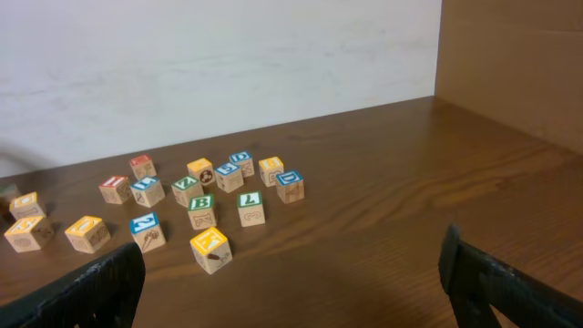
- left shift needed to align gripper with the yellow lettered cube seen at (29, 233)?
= yep
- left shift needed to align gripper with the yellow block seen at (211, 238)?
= yep
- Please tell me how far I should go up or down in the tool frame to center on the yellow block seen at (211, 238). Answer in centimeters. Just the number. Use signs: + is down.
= 13.0
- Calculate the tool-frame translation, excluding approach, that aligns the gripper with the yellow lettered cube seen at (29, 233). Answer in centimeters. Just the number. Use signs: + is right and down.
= -30.9, 15.0
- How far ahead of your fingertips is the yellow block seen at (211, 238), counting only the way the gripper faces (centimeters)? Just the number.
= 17.7
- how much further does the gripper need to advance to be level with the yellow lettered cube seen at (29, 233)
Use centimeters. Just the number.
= 20.7
